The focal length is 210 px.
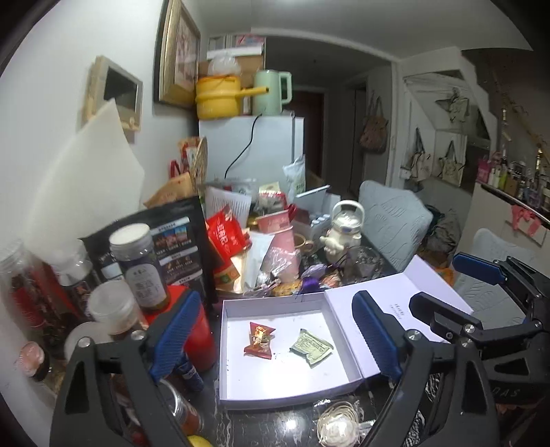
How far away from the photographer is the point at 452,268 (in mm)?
1335

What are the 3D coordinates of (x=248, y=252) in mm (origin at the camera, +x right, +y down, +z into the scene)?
(-62, 49, 505)

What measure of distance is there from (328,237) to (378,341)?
54.4 centimetres

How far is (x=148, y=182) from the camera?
0.577 meters

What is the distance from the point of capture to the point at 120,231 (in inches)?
8.81

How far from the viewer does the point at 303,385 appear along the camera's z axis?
11.64 inches

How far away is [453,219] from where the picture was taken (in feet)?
4.996

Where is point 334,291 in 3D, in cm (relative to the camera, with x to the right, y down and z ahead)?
(13.5, 13.0, 43.8)

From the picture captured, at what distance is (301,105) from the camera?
10.893ft

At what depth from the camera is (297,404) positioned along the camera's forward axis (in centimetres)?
26.3

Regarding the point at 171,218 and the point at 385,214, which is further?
the point at 385,214

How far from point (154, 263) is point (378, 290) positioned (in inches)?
17.24

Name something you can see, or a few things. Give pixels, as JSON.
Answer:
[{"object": "white box", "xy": [227, 344]}]

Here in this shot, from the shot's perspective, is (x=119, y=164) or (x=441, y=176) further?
(x=441, y=176)

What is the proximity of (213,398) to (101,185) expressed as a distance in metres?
0.450

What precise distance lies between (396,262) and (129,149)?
86.6 centimetres

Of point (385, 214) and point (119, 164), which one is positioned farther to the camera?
point (385, 214)

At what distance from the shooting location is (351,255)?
19.26 inches
